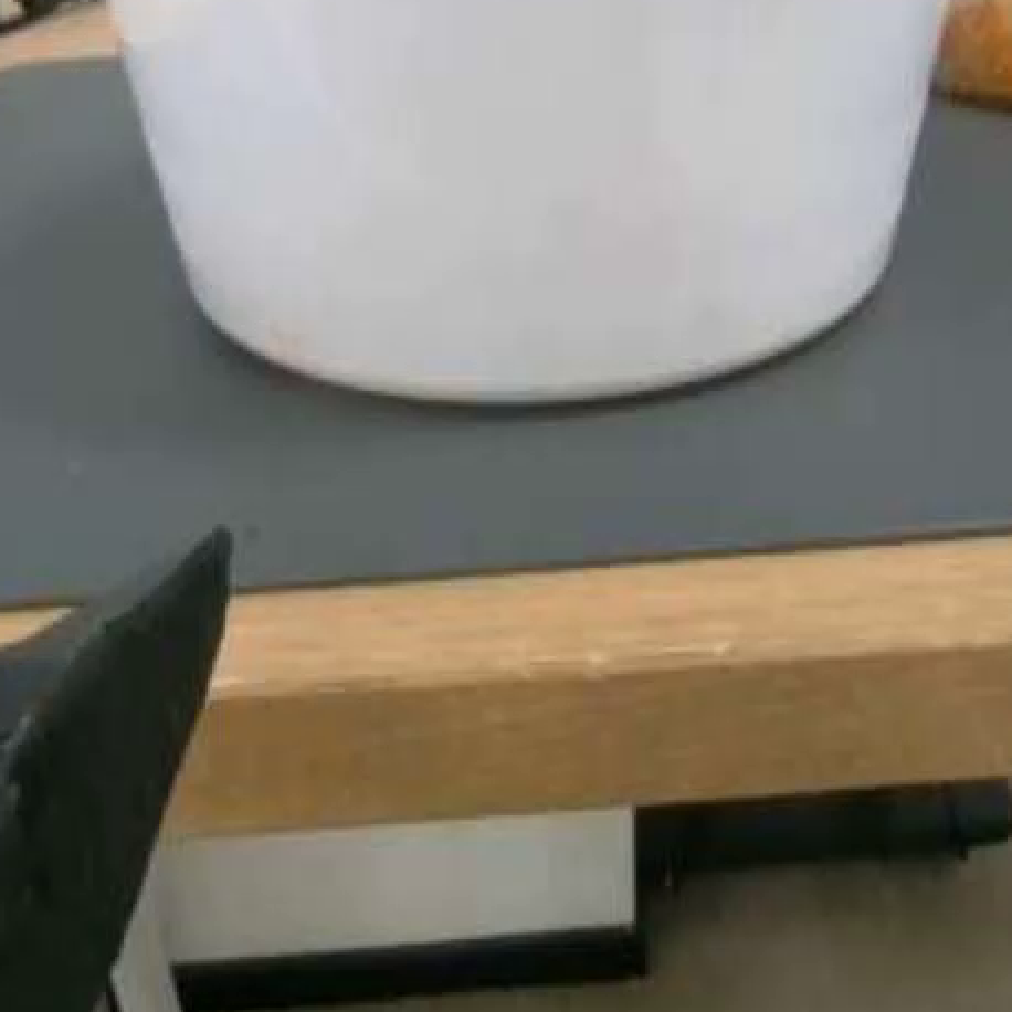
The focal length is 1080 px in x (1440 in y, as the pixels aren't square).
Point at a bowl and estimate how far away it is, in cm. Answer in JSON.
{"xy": [518, 80], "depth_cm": 19.7}
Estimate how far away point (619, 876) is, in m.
1.13
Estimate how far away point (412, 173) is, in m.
0.21
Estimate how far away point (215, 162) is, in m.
0.22
